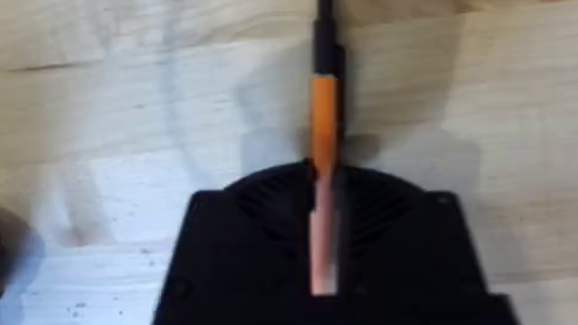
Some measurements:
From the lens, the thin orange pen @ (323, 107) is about 19.1 cm away.
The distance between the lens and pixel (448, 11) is 18.0 cm.
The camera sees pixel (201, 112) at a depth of 20.4 cm.
